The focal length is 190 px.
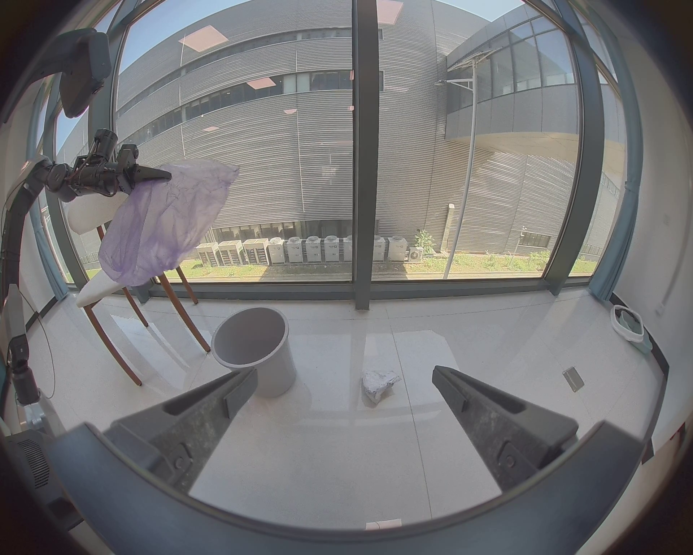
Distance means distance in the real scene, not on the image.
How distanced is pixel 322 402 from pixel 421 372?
353 mm

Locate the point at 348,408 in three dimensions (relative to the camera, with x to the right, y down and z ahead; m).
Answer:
(0.007, 0.401, 0.512)

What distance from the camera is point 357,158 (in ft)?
1.91

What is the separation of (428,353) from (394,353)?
0.445 ft

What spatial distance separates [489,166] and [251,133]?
108.1 cm

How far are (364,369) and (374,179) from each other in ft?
2.17

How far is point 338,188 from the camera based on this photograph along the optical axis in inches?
29.81

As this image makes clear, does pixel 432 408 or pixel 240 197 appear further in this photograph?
pixel 240 197

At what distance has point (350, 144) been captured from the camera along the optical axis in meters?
0.66

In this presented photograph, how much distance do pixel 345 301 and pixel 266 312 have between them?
18.31 inches

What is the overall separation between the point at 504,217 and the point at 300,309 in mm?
1185

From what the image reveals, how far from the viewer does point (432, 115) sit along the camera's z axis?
0.57 m

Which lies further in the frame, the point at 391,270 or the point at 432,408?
the point at 391,270

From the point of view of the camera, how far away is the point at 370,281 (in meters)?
0.80

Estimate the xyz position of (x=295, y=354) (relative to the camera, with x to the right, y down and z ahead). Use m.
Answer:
(-0.198, 0.294, 0.687)

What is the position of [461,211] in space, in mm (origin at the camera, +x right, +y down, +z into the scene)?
(563, -325, 795)

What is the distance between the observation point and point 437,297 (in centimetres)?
95.4

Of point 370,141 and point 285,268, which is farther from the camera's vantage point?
point 285,268

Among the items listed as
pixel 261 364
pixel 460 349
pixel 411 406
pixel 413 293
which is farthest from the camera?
pixel 413 293

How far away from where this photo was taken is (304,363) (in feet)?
2.14

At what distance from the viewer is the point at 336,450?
0.40 meters

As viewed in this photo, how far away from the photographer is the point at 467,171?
2.263ft

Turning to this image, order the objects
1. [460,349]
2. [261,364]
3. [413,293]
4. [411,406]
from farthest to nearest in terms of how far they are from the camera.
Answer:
[413,293]
[460,349]
[411,406]
[261,364]
